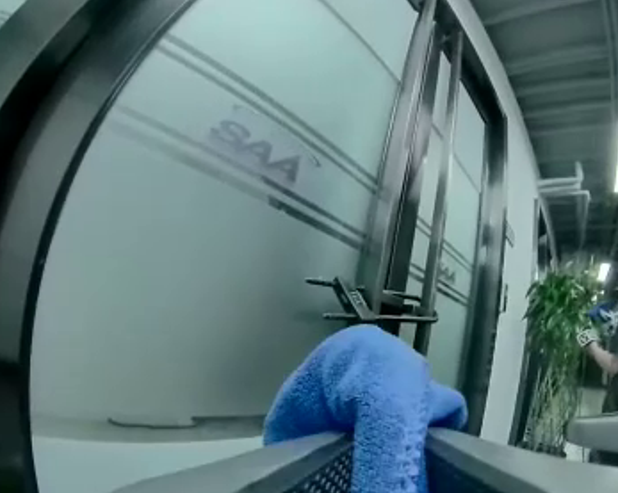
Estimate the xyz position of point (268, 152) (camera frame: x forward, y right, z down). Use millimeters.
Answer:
(518, -79, -174)

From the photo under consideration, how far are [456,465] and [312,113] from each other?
2.089ft

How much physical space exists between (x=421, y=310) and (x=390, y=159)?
1.356 feet

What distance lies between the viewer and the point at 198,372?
16.49 inches

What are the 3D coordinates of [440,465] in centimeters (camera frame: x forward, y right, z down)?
(5.8, 3.7, 6.7)

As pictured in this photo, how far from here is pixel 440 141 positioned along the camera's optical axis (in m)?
0.88

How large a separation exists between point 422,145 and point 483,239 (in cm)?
64.4

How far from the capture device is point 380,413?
0.07 metres

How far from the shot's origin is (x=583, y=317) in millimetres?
928

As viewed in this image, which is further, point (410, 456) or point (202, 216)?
point (202, 216)

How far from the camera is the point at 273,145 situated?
0.53 metres

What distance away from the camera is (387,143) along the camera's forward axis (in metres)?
0.72

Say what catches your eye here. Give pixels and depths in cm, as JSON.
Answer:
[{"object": "cloth", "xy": [360, 396], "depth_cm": 8.2}]

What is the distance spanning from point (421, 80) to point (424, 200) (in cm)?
40.1

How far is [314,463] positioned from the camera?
0.06 metres

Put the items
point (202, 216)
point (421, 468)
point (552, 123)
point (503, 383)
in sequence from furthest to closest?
1. point (552, 123)
2. point (503, 383)
3. point (202, 216)
4. point (421, 468)

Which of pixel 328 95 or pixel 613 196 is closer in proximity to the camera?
pixel 328 95

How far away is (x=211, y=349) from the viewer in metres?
0.44
